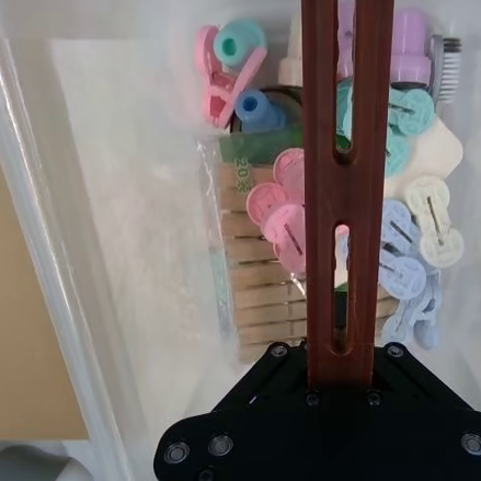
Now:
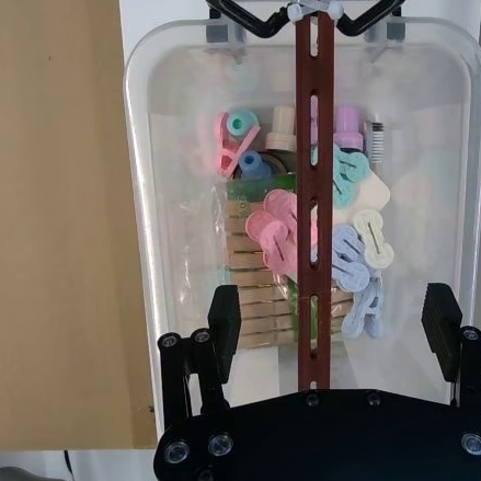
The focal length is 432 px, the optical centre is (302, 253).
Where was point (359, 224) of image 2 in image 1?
[415, 199]
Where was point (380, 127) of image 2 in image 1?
[456, 46]
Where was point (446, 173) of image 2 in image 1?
out of view
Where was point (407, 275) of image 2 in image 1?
[477, 266]
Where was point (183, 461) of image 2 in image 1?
on the gripper
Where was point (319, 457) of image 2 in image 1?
on the gripper
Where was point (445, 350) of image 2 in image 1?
on the gripper
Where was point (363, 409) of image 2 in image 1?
on the gripper
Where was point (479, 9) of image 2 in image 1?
out of view
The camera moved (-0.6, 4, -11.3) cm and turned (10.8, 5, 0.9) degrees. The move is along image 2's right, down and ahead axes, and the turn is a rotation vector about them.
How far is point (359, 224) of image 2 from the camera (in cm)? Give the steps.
Match in image 1: (415, 199)
Lens distortion: small
Corrected for the turn = (415, 199) rotated by (-10.8, -5, -0.9) degrees = (375, 280)
Parallax in y = 280 - 224 = 56 px
Pixels from centre = 280 - 253 = 27 px
Depth = (focal length * move down - pixels from centre * move ahead) / parallax = (432 * 4 - 27 * (-11.3)) / 56 = (1728 - (-305.1)) / 56 = 2033.1 / 56 = 36.3 cm
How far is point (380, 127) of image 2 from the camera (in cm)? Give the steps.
Match in image 1: (456, 46)
Lens distortion: small
Corrected for the turn = (456, 46) rotated by (-10.8, -5, -0.9) degrees = (404, 141)
Parallax in x = 404 - 380 = 24 px
Pixels from centre = 404 - 302 = 102 px
Depth = (focal length * move right - pixels from centre * move ahead) / parallax = (432 * (-0.6) - 102 * (-11.3)) / 24 = (-259.2 - (-1152.6)) / 24 = 893.4 / 24 = 37.2 cm
